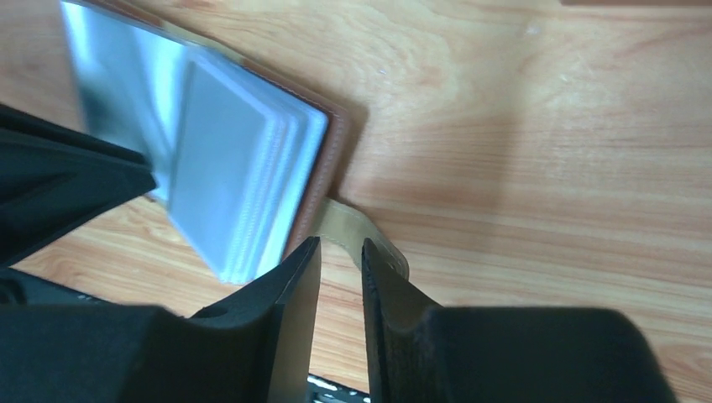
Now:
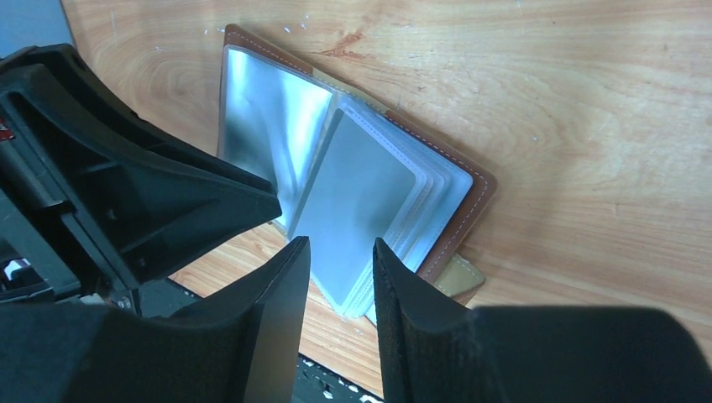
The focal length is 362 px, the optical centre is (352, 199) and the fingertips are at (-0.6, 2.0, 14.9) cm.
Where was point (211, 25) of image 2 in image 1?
out of view
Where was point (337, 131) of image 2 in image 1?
[193, 85]
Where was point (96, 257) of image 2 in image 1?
out of view
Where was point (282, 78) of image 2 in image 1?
[134, 35]
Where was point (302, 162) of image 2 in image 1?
[172, 127]
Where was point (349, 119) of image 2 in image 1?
[204, 71]
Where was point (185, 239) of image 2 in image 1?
[36, 221]
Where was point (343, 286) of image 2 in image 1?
[222, 251]
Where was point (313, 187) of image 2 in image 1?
[183, 150]
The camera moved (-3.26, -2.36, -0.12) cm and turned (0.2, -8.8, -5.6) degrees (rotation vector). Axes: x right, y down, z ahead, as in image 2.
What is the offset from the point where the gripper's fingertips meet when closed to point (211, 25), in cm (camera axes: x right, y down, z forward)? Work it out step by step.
Same point in image 1: out of view, so can't triangulate
Depth by eye ≈ 21.2 cm
Right of the camera ≈ -8.4 cm
Down from the camera ≈ -10.3 cm
From the fingertips = (right, down, depth) − fingertips = (-8.4, -10.3, 21.2) − (-0.6, 2.0, 14.9) = (-7.8, -12.3, 6.3) cm
If I closed now, would that point be between the fingertips? no
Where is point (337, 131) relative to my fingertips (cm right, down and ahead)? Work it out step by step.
Same point in image 1: (193, 85)
Lens distortion: small
Corrected for the turn = (193, 85) rotated by (-0.2, 8.8, 5.6) degrees = (267, 81)
Disparity in x = 267 − 337 = -70 px
Pixels from centre = 267 − 352 = -85 px
Depth = (focal length × move right − pixels from centre × move ahead) / disparity = (362 × (-3.26) − (-85) × (-0.12)) / (-70) = (-1180.12 − 10.2) / (-70) = -1190.32 / (-70) = 17.0 cm
Right of the camera = (x − centre x) × depth / focal length = (337 − 352) × 17.0 / 362 = -0.7 cm
Down from the camera = (y − centre y) × depth / focal length = (131 − 199) × 17.0 / 362 = -3.2 cm
From the fingertips = (right, down, depth) − fingertips = (-0.7, -3.2, 17.0) − (-0.6, 2.0, 14.9) = (-0.1, -5.2, 2.1) cm
If I closed now, would that point be between the fingertips? no
